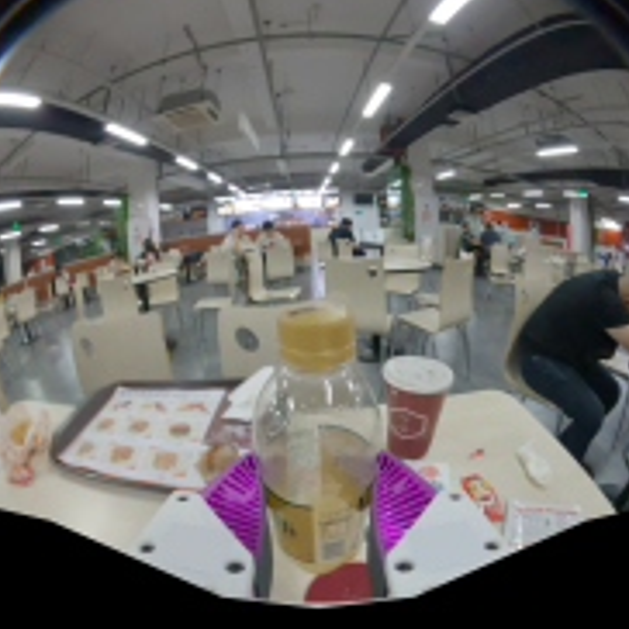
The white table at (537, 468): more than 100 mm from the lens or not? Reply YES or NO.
YES.
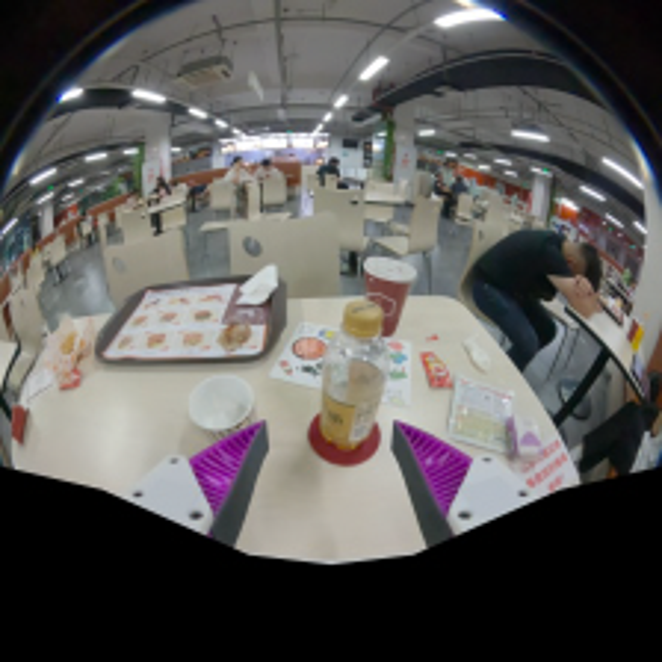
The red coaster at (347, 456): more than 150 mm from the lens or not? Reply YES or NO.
YES.
